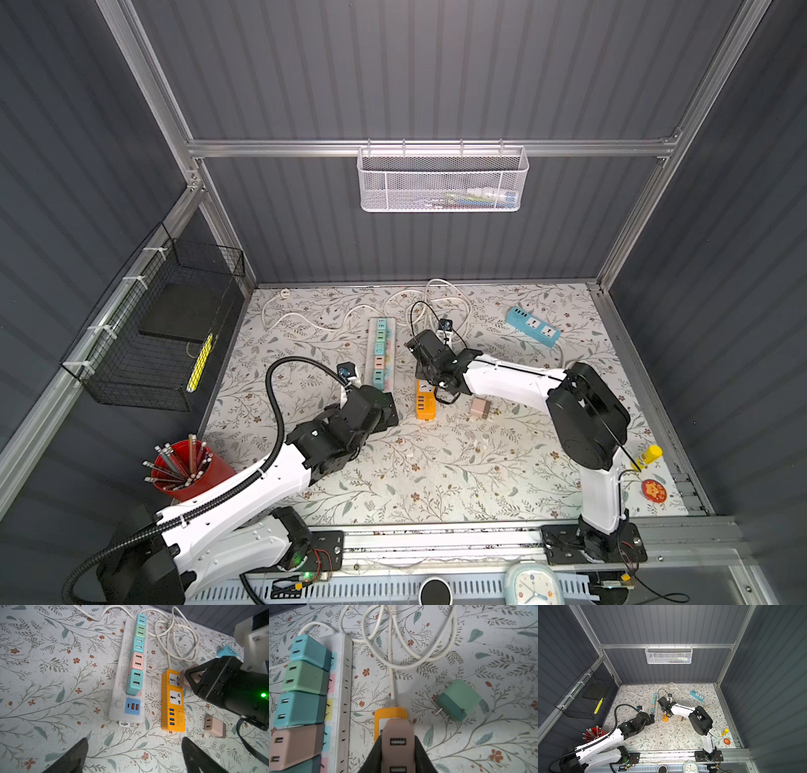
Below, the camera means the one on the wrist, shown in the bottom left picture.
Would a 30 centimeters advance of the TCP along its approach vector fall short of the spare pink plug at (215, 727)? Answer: no
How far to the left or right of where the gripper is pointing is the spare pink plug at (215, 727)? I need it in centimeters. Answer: right 22 centimeters
